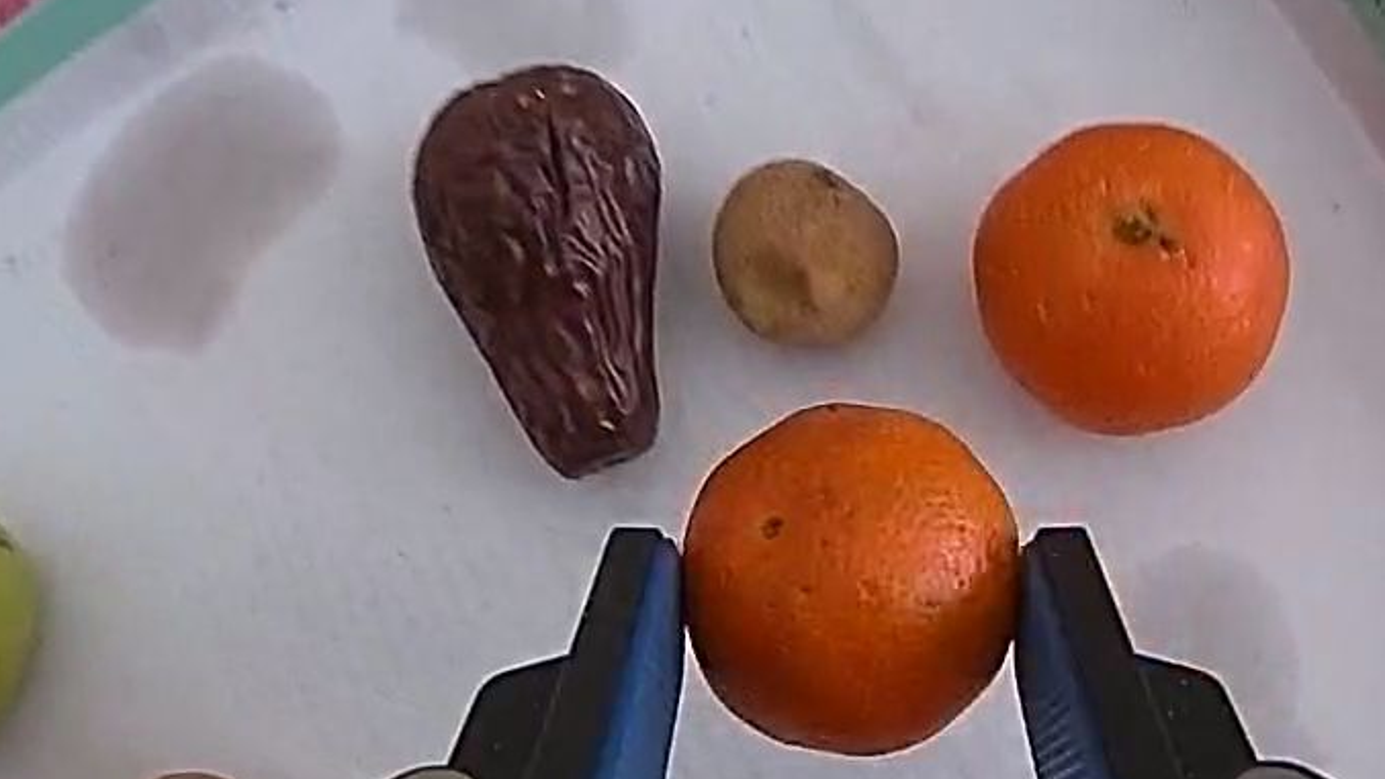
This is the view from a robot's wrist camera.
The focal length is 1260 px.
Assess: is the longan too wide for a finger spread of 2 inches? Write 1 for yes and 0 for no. 0
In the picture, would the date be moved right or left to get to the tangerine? right
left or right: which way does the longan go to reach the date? left
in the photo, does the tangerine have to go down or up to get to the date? up
